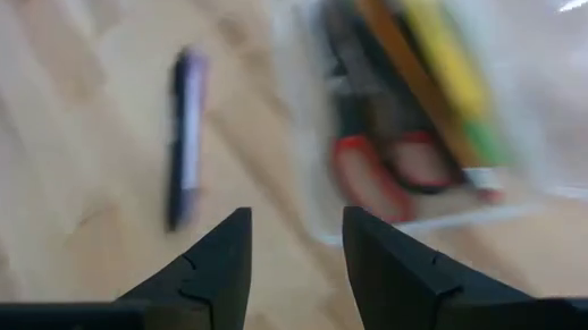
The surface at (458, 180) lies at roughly 23.5 centimeters from the camera.
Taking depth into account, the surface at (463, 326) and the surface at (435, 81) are 22.9 centimeters apart.
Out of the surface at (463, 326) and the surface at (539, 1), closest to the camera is the surface at (463, 326).
